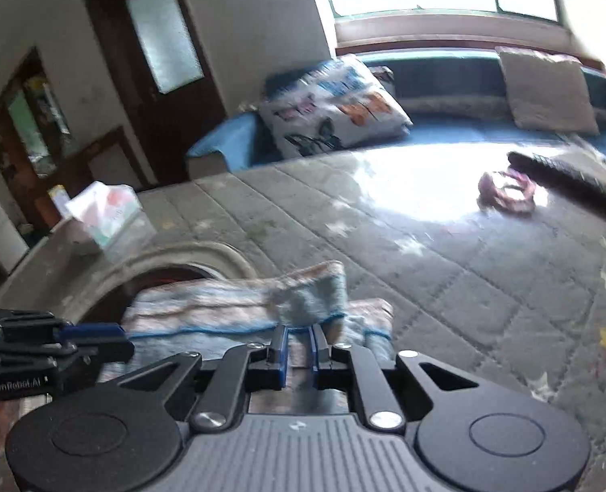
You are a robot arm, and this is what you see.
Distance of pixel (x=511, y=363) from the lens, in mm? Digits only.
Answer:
140
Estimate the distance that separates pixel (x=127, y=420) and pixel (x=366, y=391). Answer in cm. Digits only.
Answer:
5.7
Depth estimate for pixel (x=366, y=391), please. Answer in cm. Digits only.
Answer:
6.7
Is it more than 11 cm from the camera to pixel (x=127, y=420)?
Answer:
no
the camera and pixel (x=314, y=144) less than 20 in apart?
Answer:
no
